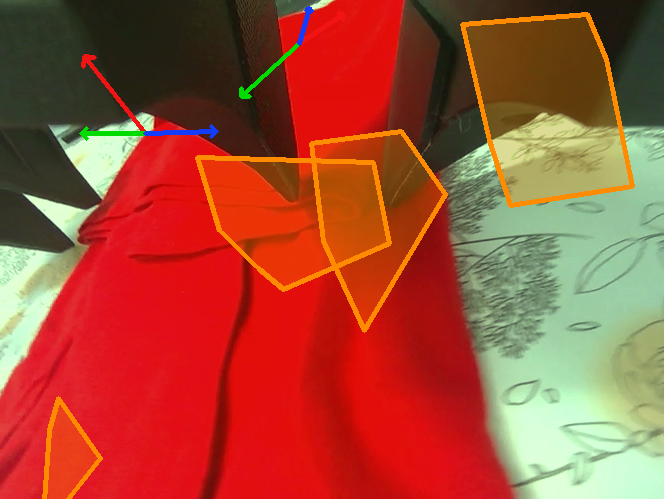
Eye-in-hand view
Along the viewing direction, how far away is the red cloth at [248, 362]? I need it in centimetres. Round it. Around 13 cm.
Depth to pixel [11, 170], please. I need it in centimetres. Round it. Around 23 cm.
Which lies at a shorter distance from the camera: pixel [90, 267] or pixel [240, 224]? Pixel [240, 224].
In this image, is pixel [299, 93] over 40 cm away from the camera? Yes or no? No.
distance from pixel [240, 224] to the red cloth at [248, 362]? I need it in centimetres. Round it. Around 6 cm.
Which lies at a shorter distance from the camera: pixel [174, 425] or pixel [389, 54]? Pixel [174, 425].
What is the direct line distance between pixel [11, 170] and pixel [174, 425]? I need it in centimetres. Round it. Around 20 cm.
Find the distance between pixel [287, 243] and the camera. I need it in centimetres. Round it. Around 16 cm.
